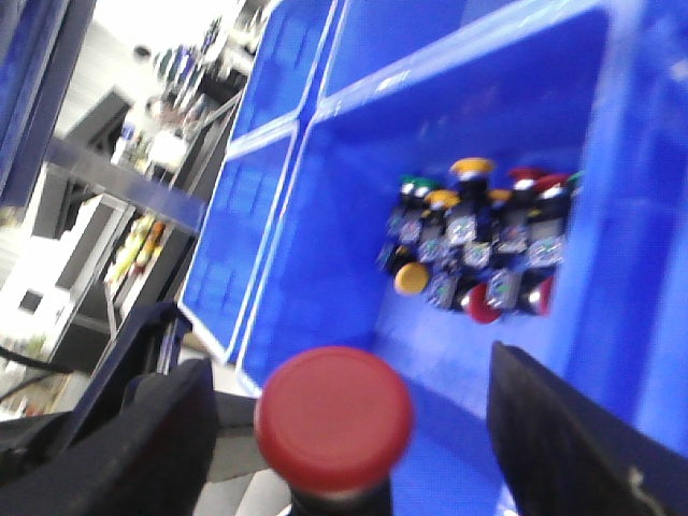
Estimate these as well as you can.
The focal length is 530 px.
How much distance separates the camera from the point at 476,294? No need to be exact.
Answer: 49 cm
How much distance separates the camera from the point at 457,249? No need to be exact.
Answer: 52 cm
How much distance separates the camera from the point at 333,99? No need to be exact.
Answer: 58 cm
How much distance separates the camera from the point at 378,248? No need to be exact.
Answer: 66 cm
How much distance separates the camera from the point at 657,404? No need to be exact.
Answer: 19 cm
How much distance separates the camera from the point at 386,320? No need to be exact.
Answer: 65 cm
Give me the range from the camera to the point at 439,311. No need to be exact.
Answer: 57 cm
Let me check the distance from the point at 386,320 to the point at 333,99. No need to be exact.
Answer: 27 cm
